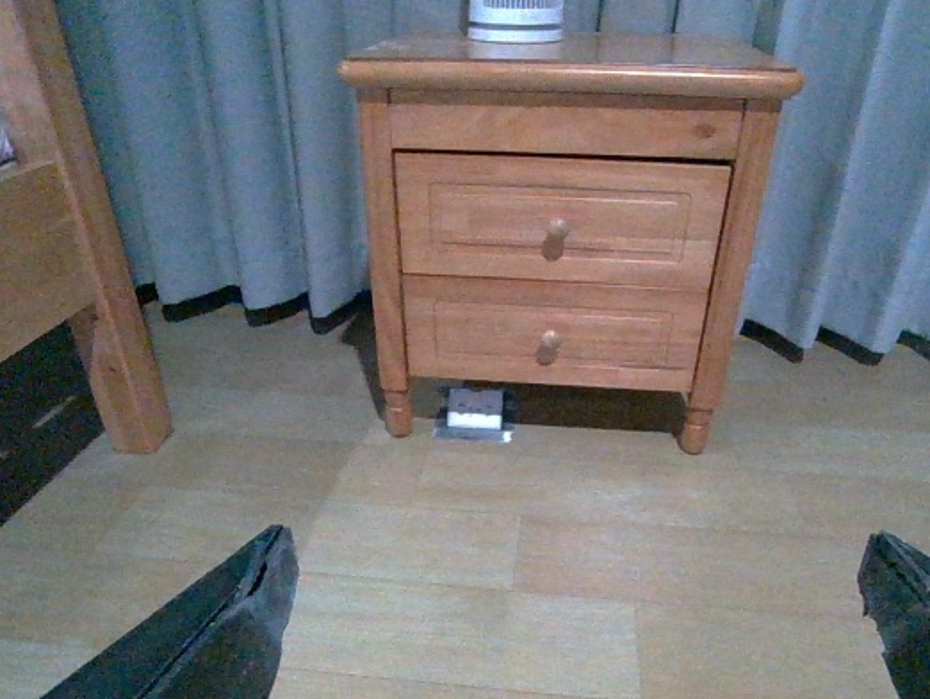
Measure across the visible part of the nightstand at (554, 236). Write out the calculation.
Real span: about 43.0 cm
Opposite edges: (369, 226), (750, 247)
Apparent span = sqrt((750 - 369)^2 + (247 - 226)^2) = 382 px
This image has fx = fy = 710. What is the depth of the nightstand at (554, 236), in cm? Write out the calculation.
Depth = focal length * real span / apparent span = 710 * 43.0 / 382 = 79.9 cm
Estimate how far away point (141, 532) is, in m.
0.844
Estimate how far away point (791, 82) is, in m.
0.691
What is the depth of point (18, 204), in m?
0.704
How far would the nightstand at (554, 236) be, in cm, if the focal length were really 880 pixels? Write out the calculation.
Depth = focal length * real span / apparent span = 880 * 43.0 / 382 = 99.1 cm
